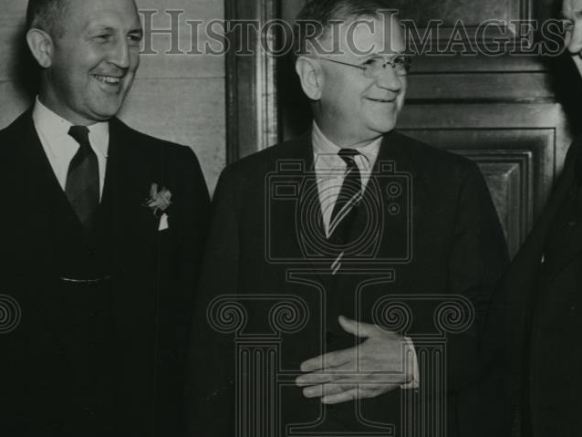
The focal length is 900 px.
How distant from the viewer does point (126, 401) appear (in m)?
2.20

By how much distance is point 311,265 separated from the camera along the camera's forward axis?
206cm

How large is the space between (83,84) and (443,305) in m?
1.00

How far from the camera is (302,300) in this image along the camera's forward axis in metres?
2.07

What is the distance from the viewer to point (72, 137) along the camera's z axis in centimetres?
221

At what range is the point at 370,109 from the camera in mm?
2051

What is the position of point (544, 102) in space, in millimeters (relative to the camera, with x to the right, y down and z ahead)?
(615, -281, 2154)

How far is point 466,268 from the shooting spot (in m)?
2.02

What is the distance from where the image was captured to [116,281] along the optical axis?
219 centimetres

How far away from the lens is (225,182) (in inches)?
83.1

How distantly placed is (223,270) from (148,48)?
0.59m

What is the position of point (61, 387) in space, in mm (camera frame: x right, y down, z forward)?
(-550, 405, 2203)

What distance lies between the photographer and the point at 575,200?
2.00 metres

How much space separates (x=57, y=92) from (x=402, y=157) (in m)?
0.85

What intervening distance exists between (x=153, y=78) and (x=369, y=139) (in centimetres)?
57

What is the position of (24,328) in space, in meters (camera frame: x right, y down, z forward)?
(-0.64, 0.27, 2.21)

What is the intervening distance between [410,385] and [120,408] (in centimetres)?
70

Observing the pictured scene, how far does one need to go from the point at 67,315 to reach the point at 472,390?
975 mm
